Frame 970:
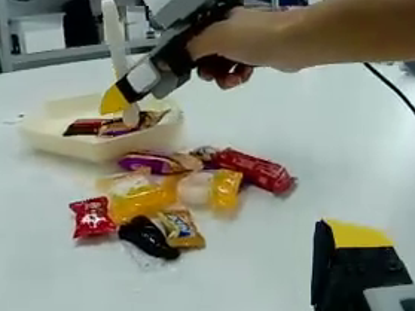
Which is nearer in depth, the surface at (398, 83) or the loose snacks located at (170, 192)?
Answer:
the loose snacks located at (170, 192)
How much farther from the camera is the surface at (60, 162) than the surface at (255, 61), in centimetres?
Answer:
6.3 centimetres
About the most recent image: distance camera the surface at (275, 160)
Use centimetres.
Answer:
34.3 centimetres
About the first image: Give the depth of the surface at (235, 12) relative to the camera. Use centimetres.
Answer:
25.2 centimetres
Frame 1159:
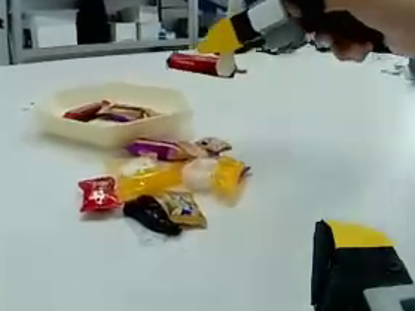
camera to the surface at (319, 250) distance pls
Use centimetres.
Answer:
10.8 centimetres
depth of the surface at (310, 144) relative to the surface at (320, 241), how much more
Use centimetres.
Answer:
26.7 centimetres
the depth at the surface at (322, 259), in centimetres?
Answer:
10.2 centimetres
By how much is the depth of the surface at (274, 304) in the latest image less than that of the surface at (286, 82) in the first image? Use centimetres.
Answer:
53.9 centimetres
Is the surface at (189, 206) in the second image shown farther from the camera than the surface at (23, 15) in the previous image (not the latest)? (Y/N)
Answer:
N
